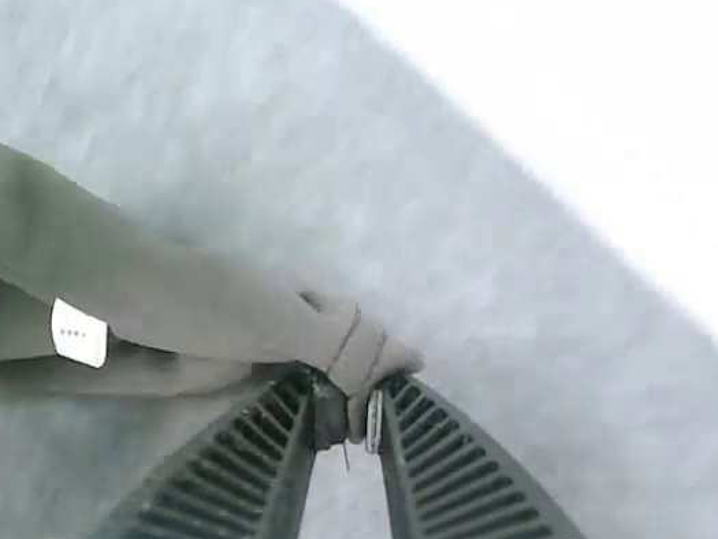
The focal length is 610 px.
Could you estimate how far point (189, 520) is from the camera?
0.278 feet

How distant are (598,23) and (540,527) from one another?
382mm

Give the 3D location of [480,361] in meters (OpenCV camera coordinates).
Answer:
(0.078, 0.060, 0.393)

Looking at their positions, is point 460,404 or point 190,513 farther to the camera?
point 460,404

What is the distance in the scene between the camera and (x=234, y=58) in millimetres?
418

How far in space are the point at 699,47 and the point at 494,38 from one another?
14.0cm

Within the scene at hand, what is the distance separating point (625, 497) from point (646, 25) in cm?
29.5

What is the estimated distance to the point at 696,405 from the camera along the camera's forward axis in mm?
422

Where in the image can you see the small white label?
[78, 334]

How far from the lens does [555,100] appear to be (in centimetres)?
44.5

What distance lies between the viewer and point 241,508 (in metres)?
0.088

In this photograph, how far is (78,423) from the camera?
32.7 centimetres

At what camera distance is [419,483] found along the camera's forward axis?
94 mm

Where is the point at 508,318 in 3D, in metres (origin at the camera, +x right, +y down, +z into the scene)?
(0.100, 0.033, 0.409)

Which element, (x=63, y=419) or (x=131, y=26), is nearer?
(x=63, y=419)

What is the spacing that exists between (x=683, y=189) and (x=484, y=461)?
393mm

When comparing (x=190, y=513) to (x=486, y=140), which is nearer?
(x=190, y=513)

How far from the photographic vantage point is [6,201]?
15.5 cm
